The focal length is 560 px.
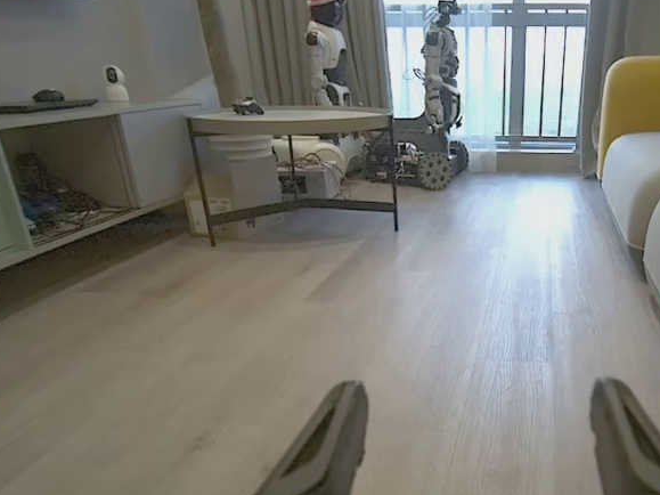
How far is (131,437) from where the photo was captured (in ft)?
3.779

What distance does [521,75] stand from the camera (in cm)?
356.0

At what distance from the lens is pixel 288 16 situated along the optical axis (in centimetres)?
347.9

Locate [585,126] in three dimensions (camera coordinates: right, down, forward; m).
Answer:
(1.525, -0.751, 3.256)

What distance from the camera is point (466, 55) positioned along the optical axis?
3531mm

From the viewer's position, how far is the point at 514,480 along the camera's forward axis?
85.6 centimetres

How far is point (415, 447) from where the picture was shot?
0.984 m

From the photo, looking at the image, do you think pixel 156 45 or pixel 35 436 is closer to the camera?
pixel 35 436

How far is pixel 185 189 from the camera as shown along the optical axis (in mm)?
2494

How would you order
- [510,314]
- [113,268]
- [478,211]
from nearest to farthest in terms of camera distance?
1. [510,314]
2. [113,268]
3. [478,211]

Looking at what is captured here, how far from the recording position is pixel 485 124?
12.028 ft

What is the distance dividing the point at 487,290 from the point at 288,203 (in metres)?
1.137

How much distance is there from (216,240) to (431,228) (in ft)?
2.844

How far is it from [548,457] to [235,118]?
5.738ft

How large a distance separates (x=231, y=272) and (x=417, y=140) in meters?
1.640

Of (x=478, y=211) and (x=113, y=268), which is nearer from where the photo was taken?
(x=113, y=268)

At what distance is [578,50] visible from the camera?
337.4cm

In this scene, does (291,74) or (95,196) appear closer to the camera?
(95,196)

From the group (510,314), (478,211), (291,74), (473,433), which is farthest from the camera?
(291,74)

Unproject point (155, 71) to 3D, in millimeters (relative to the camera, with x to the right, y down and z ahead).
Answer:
(-769, -801, 2967)

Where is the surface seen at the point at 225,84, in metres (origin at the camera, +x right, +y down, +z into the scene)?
(-0.472, -0.766, 2.991)

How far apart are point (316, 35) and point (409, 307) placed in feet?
6.423

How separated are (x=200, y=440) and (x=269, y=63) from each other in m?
2.839
